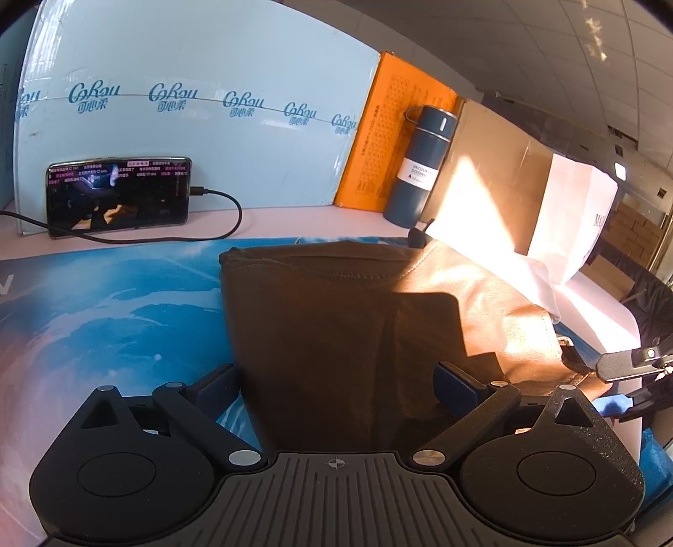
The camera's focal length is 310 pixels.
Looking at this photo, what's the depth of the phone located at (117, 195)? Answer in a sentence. From the viewpoint of this photo, the phone located at (117, 195) is 23.7 cm away.
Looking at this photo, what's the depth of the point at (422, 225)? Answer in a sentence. From the viewpoint of this photo, the point at (422, 225) is 58.0 cm away.
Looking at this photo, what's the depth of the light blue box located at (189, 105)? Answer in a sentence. From the viewpoint of this photo, the light blue box located at (189, 105) is 25.4 cm away.
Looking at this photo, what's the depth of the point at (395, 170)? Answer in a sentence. From the viewpoint of this photo, the point at (395, 170) is 52.3 cm away.
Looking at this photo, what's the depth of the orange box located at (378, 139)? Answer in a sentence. From the viewpoint of this photo, the orange box located at (378, 139) is 47.1 cm away.
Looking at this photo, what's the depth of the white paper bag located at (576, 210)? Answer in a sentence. From the viewpoint of this photo, the white paper bag located at (576, 210) is 46.8 cm away.
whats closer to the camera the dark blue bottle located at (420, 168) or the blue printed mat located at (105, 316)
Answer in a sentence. Comparing the dark blue bottle located at (420, 168) with the blue printed mat located at (105, 316), the nearer to the camera is the blue printed mat.
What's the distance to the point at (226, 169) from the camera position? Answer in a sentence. The z-distance from the camera to the point at (226, 169) is 33.0 cm.
